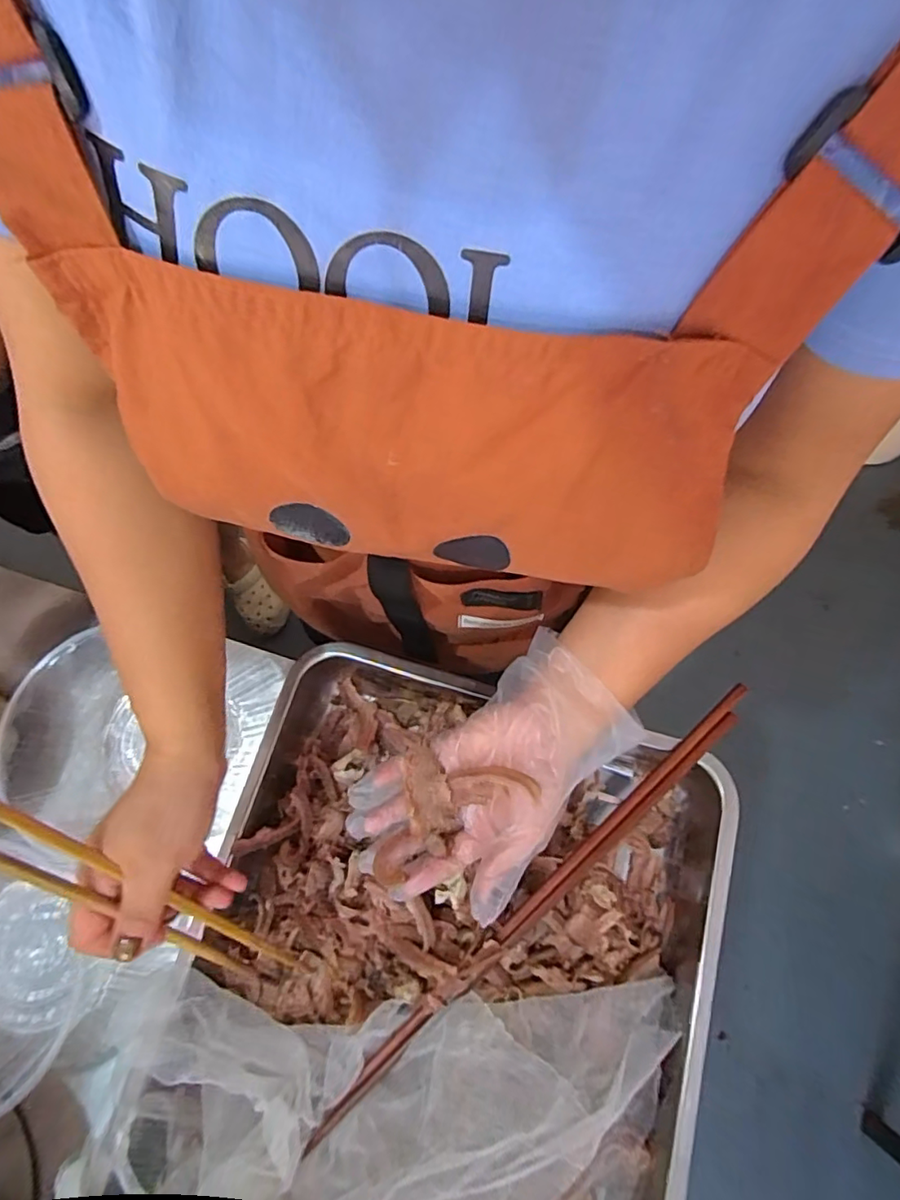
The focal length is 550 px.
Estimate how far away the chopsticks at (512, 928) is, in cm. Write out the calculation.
Edges: (742, 698), (311, 1134)
Real size ≈ 40.9 cm
Size in the image = √((742 - 311)² + (1134 - 698)²) = 613 px
Depth = focal length · real size / size in the image = 550 · 40.9 / 613 = 36.7 cm
